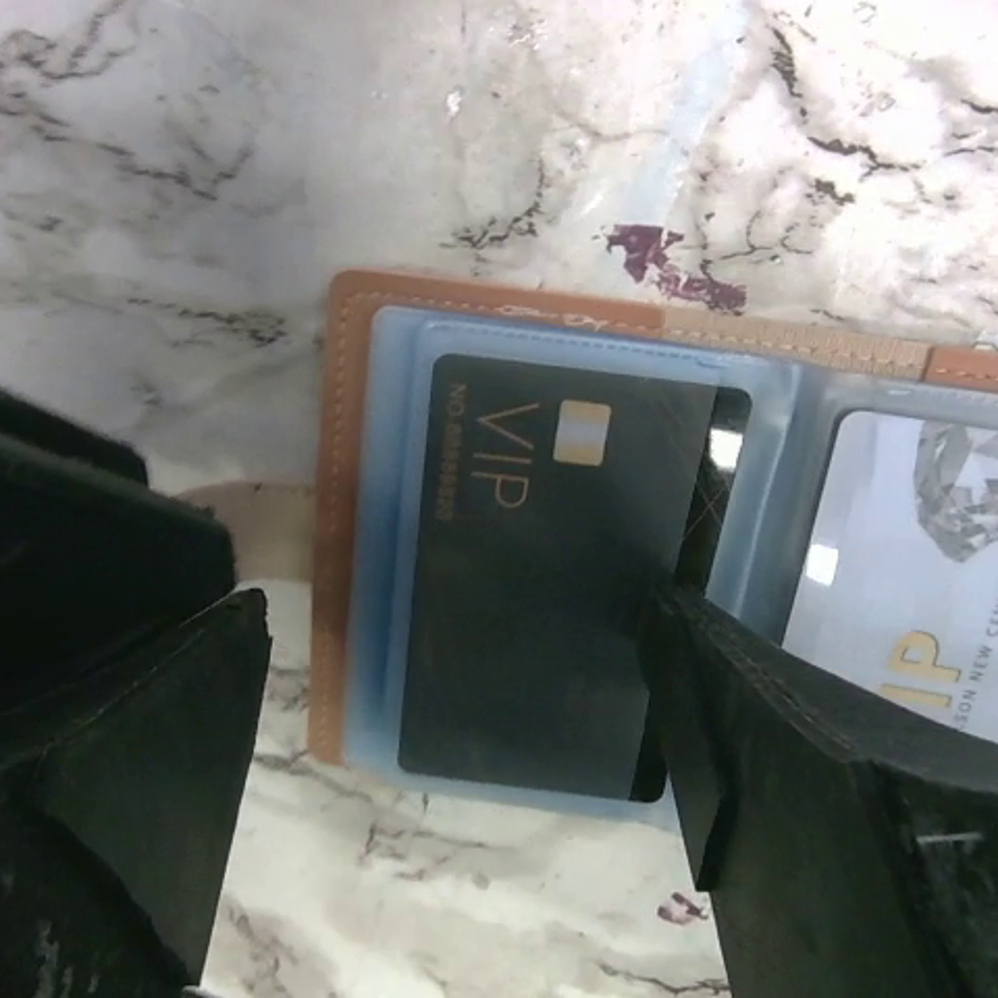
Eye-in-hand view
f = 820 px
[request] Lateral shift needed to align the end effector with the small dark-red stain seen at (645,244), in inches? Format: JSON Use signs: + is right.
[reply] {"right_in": 1.3}
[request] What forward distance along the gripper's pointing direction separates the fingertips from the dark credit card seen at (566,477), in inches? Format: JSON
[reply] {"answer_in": 0.5}
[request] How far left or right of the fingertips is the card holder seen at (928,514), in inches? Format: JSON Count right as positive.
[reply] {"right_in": 3.2}
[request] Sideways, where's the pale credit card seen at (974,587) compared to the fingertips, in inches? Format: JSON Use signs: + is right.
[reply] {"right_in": 3.5}
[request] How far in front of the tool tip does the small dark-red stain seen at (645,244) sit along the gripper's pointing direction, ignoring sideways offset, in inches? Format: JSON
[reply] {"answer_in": 1.6}
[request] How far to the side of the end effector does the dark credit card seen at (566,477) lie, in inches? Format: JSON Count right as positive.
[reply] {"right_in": 0.7}
